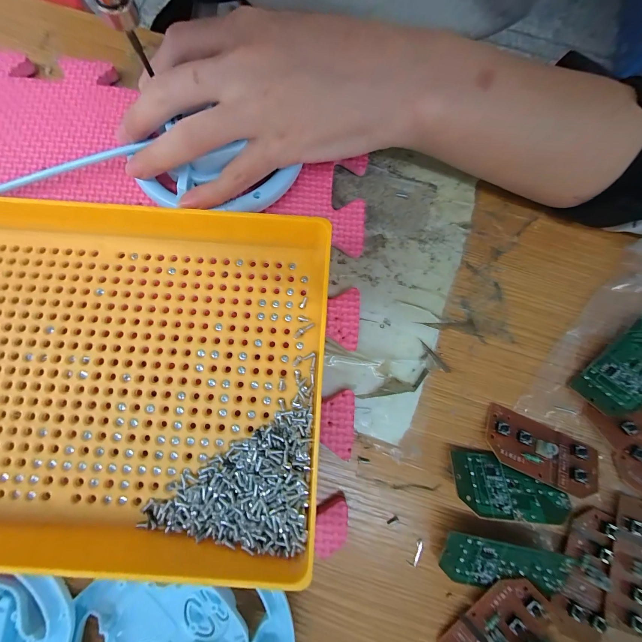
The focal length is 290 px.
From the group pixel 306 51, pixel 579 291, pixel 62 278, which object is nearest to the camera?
pixel 306 51

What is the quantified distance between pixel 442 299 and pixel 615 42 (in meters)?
1.69

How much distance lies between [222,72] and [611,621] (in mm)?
321

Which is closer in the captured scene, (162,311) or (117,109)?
(162,311)

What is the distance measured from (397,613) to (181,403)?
151 mm

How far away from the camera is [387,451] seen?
159mm

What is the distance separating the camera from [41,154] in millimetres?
178

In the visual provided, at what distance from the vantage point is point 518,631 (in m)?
0.14

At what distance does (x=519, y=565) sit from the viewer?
0.14 metres

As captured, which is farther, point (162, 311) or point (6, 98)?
point (6, 98)

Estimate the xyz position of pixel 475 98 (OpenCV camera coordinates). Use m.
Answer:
(0.069, -0.100, 0.131)

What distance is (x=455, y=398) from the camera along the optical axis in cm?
16.6

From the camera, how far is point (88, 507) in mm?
135

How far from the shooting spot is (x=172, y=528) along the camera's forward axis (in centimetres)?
13.1

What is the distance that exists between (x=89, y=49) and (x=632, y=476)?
429 mm

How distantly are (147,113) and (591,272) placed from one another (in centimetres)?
26.6

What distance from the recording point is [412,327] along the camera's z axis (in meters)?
0.17

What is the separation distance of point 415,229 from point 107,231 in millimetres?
176

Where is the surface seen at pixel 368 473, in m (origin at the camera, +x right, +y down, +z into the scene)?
(0.026, 0.082, 0.157)

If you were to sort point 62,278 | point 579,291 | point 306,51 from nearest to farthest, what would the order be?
point 306,51 < point 62,278 < point 579,291

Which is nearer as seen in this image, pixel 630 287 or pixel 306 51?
pixel 306 51

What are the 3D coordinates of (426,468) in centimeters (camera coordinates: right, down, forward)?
(5.7, 8.0, 15.8)

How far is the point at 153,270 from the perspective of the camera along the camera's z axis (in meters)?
0.15
